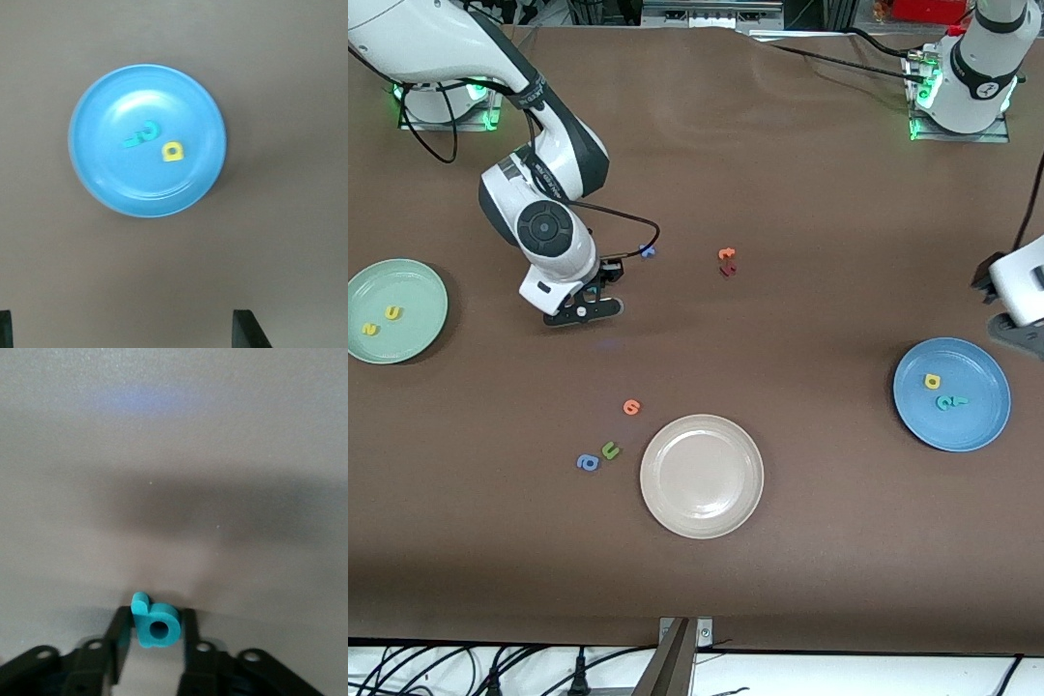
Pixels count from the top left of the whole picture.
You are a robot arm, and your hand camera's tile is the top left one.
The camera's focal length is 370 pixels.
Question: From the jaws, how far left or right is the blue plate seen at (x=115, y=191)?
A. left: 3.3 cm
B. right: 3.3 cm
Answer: A

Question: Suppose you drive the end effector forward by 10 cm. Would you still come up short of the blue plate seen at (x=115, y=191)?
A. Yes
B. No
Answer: A

